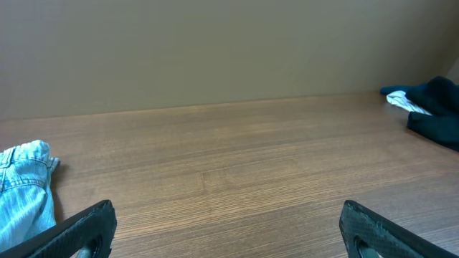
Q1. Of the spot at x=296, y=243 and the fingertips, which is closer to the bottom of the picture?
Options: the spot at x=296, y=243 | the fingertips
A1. the spot at x=296, y=243

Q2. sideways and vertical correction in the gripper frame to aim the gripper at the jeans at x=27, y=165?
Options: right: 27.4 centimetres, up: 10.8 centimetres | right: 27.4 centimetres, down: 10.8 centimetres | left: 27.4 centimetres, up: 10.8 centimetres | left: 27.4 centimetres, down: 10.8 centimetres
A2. left: 27.4 centimetres, down: 10.8 centimetres

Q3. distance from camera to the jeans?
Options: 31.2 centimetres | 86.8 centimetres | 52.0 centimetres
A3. 31.2 centimetres

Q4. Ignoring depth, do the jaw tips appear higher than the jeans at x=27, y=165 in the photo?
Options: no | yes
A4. no

